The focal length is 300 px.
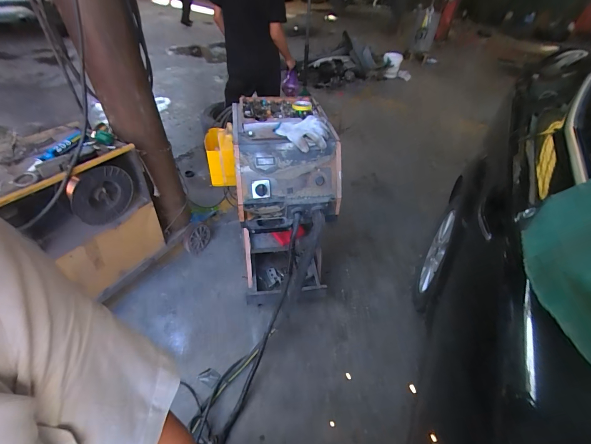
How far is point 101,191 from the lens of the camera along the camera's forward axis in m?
1.19

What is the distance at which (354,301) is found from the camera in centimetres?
155.7

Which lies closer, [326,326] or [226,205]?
[326,326]

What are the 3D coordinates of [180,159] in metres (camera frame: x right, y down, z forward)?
(-0.901, -0.487, 2.318)

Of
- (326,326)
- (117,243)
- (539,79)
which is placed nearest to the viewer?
(117,243)

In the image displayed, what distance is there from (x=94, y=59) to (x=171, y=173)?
0.54 metres

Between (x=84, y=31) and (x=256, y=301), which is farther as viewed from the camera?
(x=256, y=301)

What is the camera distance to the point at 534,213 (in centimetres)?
60.8

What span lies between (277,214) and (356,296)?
761 millimetres

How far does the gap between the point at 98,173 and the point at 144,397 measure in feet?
3.73

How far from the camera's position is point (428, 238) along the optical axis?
5.966ft

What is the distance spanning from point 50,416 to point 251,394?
117.9cm

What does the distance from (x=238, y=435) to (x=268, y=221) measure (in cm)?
80.2

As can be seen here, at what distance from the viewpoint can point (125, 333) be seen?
25.1cm

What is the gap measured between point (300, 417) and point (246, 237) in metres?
0.75

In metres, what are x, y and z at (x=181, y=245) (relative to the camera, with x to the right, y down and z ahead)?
(-0.633, 0.128, 1.641)

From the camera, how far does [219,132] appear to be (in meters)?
1.07

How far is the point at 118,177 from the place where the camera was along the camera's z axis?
1231 millimetres

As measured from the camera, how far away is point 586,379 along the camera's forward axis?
695mm

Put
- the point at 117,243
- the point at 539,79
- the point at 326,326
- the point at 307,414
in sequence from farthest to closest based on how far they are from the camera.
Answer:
the point at 539,79 → the point at 326,326 → the point at 117,243 → the point at 307,414

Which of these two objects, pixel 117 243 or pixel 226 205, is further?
pixel 226 205

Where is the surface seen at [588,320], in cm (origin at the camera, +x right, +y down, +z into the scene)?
(36.7, 12.3, 37.2)

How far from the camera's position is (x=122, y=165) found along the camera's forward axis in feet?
4.00
